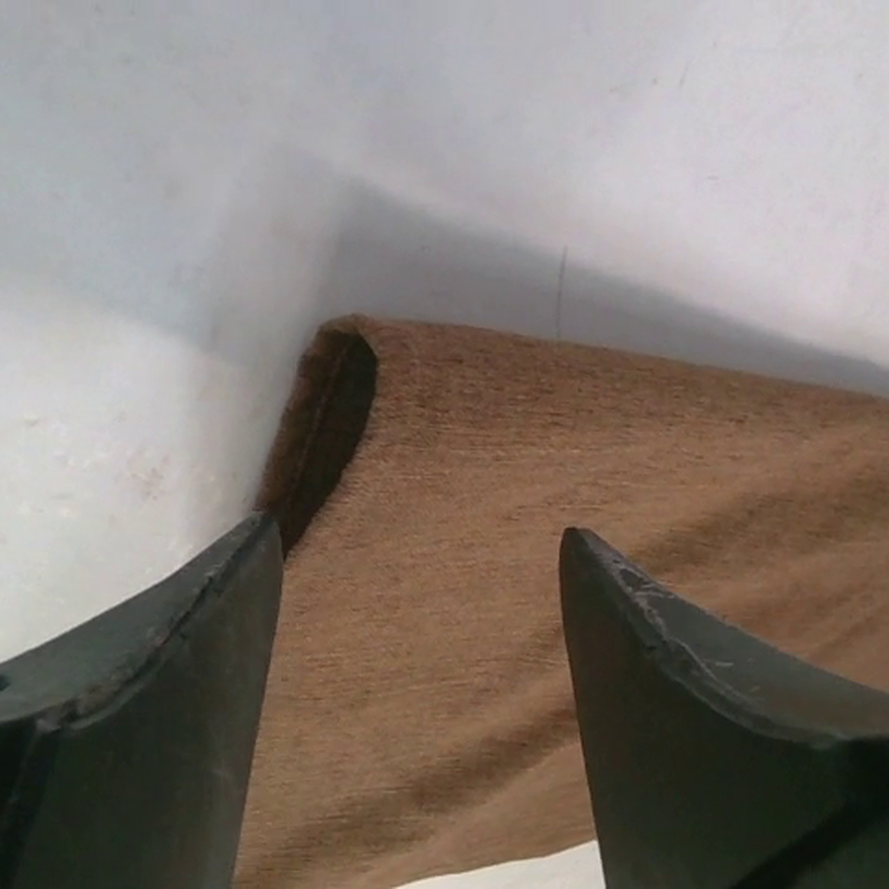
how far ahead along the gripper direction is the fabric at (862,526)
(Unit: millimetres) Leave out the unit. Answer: 91
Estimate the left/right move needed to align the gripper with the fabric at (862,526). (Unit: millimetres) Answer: right: 172
